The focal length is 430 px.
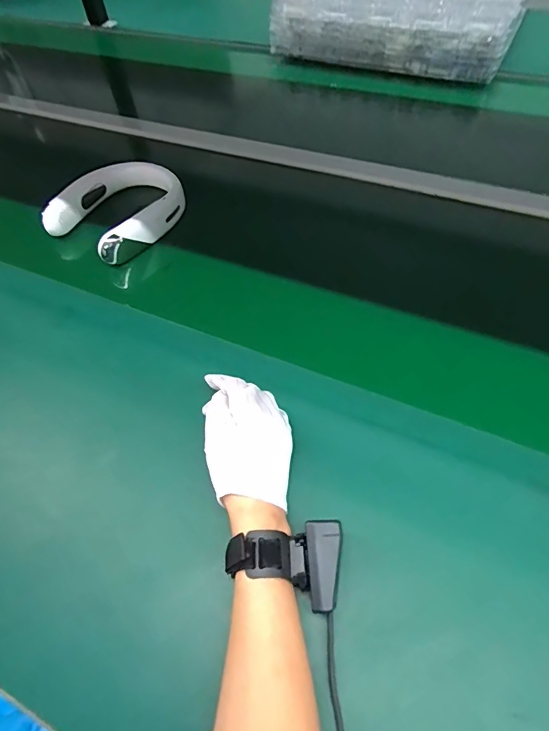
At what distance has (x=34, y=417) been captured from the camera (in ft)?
1.774

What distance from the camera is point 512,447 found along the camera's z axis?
1.446ft

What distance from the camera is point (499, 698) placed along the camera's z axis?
354mm

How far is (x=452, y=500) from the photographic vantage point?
0.432m

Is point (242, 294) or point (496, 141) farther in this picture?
point (496, 141)

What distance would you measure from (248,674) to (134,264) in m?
0.552

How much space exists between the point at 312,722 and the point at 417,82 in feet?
3.669

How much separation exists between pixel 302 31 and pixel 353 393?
0.911 metres

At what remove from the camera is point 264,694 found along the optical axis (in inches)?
12.13

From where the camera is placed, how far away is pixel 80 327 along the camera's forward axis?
1.898ft

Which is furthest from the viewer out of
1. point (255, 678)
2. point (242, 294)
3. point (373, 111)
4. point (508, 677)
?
point (373, 111)

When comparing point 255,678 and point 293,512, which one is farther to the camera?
point 293,512

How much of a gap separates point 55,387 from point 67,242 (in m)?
0.292

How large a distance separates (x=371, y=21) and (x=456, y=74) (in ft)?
0.694

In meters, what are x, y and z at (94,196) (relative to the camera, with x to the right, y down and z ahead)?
(-0.311, -0.292, 0.725)

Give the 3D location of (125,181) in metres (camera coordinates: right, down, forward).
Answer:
(-0.264, -0.324, 0.741)

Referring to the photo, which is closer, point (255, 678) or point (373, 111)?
point (255, 678)

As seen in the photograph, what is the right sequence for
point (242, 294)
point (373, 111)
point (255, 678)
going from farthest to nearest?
point (373, 111) → point (242, 294) → point (255, 678)

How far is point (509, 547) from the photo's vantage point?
1.334ft

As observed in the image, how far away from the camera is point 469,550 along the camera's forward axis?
1.350 ft

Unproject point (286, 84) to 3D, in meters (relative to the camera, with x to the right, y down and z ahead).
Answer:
(0.028, -0.714, 1.069)

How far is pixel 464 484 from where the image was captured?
0.436 metres

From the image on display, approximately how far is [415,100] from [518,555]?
38.35 inches
